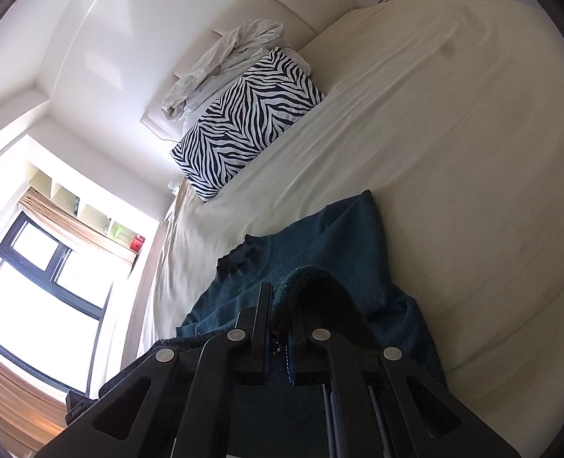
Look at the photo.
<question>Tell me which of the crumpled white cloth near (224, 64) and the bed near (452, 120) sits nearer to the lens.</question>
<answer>bed</answer>
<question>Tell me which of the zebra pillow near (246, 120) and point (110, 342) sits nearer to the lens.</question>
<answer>zebra pillow near (246, 120)</answer>
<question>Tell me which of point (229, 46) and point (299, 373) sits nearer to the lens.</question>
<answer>point (299, 373)</answer>
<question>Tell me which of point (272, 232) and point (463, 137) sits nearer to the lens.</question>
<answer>point (463, 137)</answer>
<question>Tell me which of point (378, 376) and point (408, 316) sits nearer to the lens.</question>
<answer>point (378, 376)</answer>
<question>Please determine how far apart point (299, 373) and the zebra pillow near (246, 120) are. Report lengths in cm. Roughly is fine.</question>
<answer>74</answer>
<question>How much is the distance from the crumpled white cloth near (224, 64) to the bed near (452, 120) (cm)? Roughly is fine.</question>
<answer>82</answer>
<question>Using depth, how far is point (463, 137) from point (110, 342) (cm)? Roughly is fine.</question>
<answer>266</answer>
